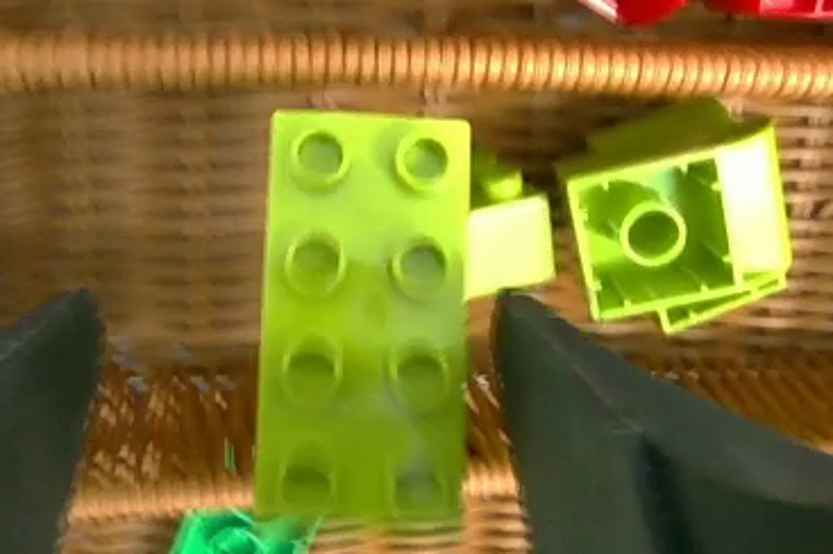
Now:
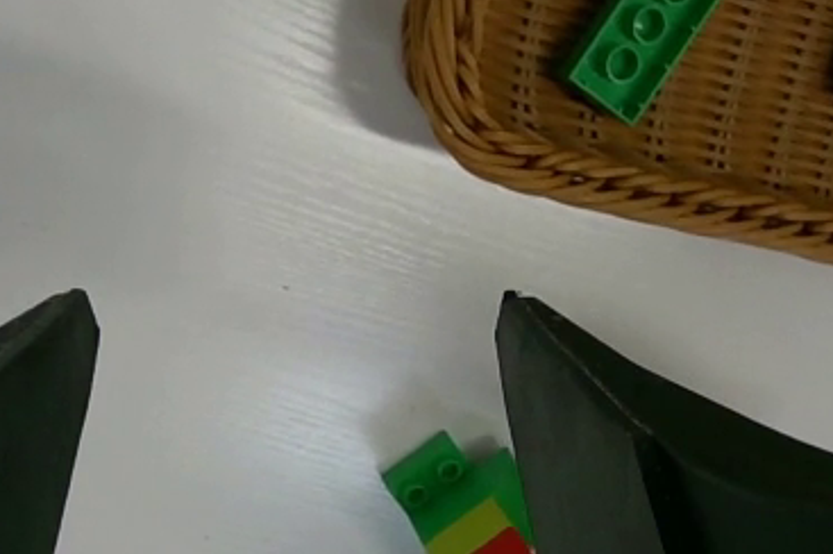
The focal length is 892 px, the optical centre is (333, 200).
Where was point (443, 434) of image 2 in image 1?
out of view
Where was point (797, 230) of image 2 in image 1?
out of view
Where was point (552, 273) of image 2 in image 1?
out of view
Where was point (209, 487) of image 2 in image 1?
out of view
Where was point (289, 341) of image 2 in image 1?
out of view
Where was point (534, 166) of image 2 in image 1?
out of view
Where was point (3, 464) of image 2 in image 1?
on the gripper
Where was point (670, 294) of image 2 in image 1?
out of view
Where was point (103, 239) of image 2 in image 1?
out of view
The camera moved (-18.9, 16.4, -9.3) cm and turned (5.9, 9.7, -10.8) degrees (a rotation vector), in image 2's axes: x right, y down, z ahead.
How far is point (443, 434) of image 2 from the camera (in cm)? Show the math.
Same point in image 1: out of view, so can't triangulate
Depth by eye ≈ 34.8 cm
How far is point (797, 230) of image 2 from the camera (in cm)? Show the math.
Same point in image 1: out of view, so can't triangulate
Depth by eye ≈ 29.1 cm
